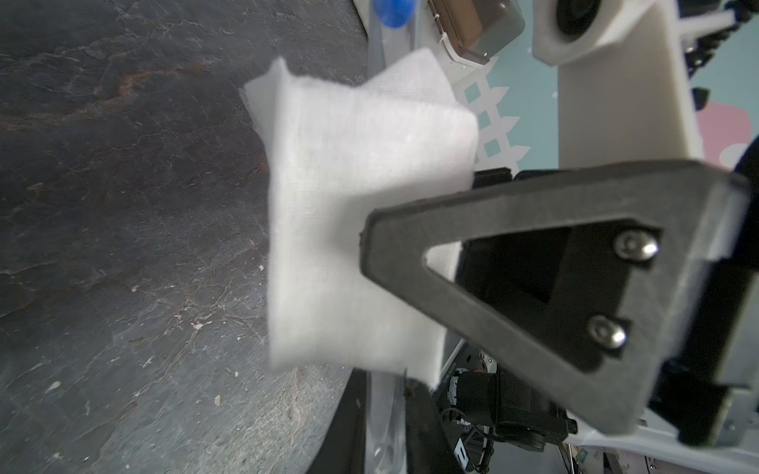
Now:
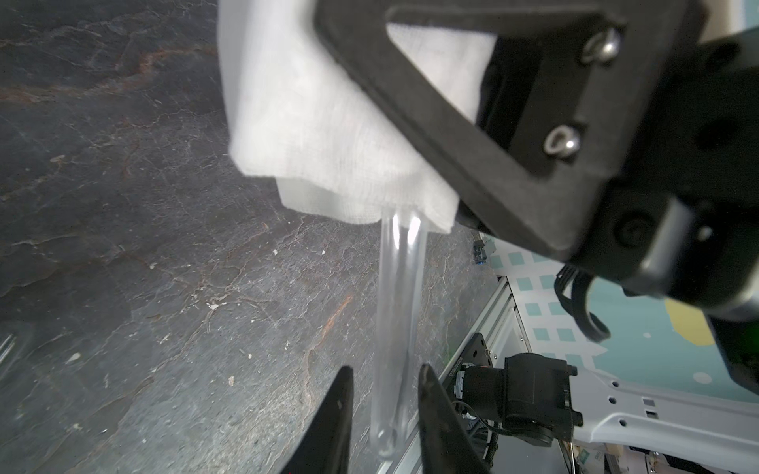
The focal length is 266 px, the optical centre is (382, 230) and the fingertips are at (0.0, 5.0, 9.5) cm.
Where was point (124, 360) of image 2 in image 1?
[106, 385]
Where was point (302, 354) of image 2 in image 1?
[291, 369]
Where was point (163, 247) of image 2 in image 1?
[145, 269]
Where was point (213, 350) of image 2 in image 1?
[198, 370]
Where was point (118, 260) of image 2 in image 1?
[99, 285]
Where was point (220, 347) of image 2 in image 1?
[205, 367]
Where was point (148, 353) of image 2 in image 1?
[131, 377]
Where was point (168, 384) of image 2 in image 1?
[152, 407]
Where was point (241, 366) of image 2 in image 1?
[228, 385]
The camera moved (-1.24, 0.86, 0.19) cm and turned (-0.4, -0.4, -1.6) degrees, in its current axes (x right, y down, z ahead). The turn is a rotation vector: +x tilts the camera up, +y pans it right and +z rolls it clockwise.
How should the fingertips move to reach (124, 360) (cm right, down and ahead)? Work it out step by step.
Match in image 1: (106, 385)
Lens distortion: small
With the camera's turn undone = (106, 385) rotated by (0.4, 0.4, 1.6) degrees = (107, 374)
Disparity in x = 107 - 124 = -17 px
Pixels from centre = 107 - 382 = -275 px
Depth = (focal length * move right - pixels from centre * move ahead) / disparity = (266 * (-1.24) - (-275) * 0.19) / (-17) = (-329.84 - (-52.25)) / (-17) = -277.59 / (-17) = 16.3 cm
Right of the camera ≈ -15.9 cm
Down from the camera ≈ 7.5 cm
Offset = (right, down, depth) - fingertips = (-15.9, 7.5, 16.3) - (0.0, 5.0, 9.5) = (-15.9, 2.5, 6.8) cm
Between the fingers? no
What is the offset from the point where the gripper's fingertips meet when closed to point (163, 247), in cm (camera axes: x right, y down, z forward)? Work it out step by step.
Match in image 1: (145, 269)
Lens distortion: small
With the camera's turn undone = (145, 269) rotated by (0.4, 0.4, 1.6) degrees = (148, 260)
Disparity in x = 148 - 163 = -15 px
Pixels from centre = 148 - 382 = -234 px
Depth = (focal length * move right - pixels from centre * move ahead) / disparity = (266 * (-1.24) - (-234) * 0.19) / (-15) = (-329.84 - (-44.46)) / (-15) = -285.38 / (-15) = 19.0 cm
Right of the camera = (x - centre x) * depth / focal length = (163 - 382) * 19.0 / 266 = -15.6 cm
Down from the camera = (y - centre y) * depth / focal length = (247 - 230) * 19.0 / 266 = 1.2 cm
Offset = (right, down, depth) - fingertips = (-15.6, 1.2, 19.0) - (0.0, 5.0, 9.5) = (-15.6, -3.8, 9.5) cm
Between the fingers? no
